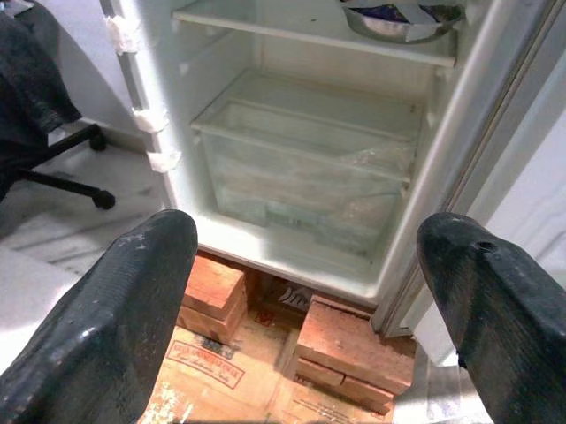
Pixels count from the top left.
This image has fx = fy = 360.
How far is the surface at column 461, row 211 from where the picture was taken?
38.5 cm
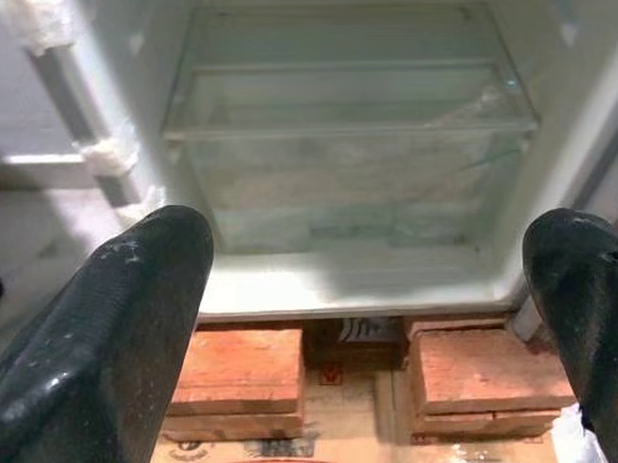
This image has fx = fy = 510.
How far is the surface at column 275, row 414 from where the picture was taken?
67.4 cm
